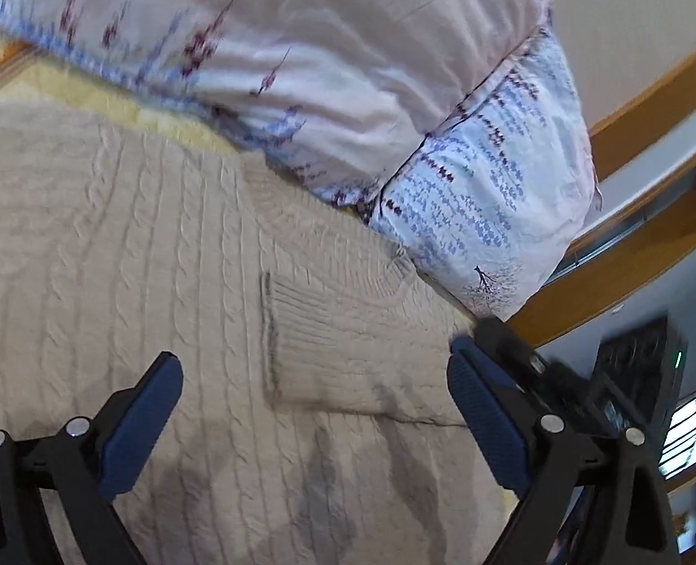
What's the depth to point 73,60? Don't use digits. one hundred forty-two millimetres
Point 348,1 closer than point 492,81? yep
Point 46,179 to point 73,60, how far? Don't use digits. one hundred thirty millimetres
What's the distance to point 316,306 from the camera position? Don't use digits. two hundred thirty-five millimetres
